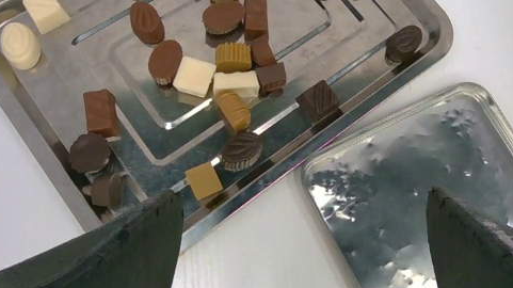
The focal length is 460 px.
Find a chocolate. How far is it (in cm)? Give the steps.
Position in the image: (164, 59)
Opposite edges: (156, 83), (172, 41)
Span in the image = sqrt((172 - 156)^2 + (83 - 41)^2) = 45 px
True span ≈ 3.7 cm
Depth = focal length * true span / span in the image = 460 * 3.7 / 45 = 37.8 cm
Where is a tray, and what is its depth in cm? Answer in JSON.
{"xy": [331, 29], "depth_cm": 40.8}
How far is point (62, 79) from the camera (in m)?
0.362
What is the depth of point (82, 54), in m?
0.370
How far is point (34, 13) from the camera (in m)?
0.363
